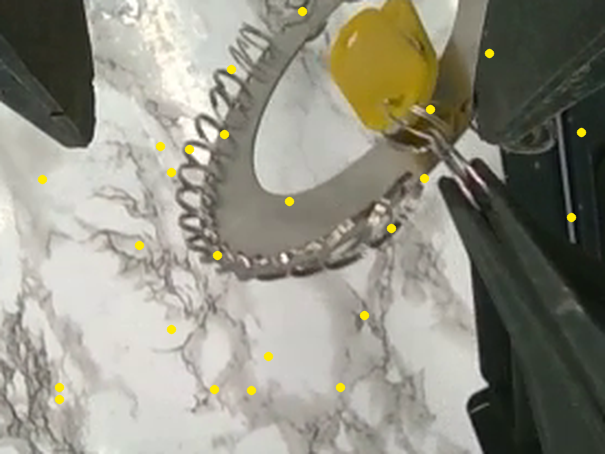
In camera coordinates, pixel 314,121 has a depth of 45.8 cm.
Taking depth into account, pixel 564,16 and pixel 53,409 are 49.2 cm apart.
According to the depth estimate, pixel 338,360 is 54.9 cm from the camera.
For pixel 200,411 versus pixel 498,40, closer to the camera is pixel 498,40.
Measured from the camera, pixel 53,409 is 53.9 cm away.
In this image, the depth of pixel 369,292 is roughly 52.4 cm.
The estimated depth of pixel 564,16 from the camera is 10.8 cm.
